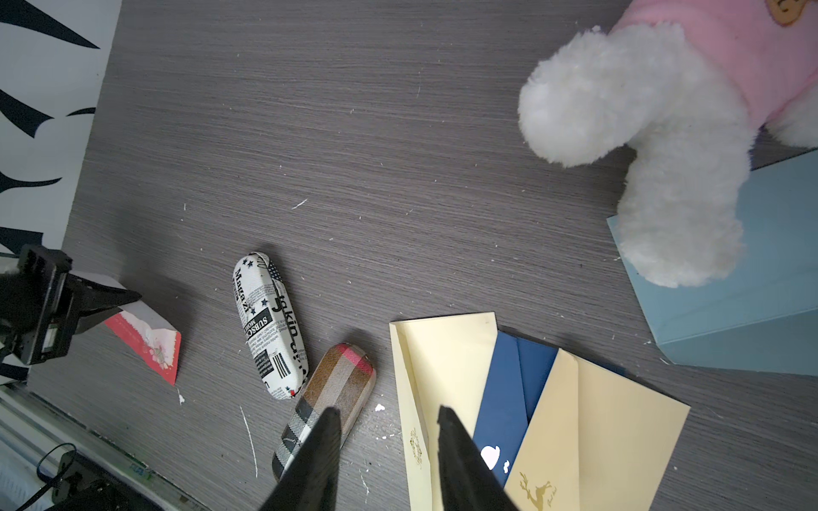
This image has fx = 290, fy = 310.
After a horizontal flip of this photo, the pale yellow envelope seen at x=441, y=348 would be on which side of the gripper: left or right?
left
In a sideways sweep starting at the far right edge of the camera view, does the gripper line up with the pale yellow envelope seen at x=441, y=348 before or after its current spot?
before
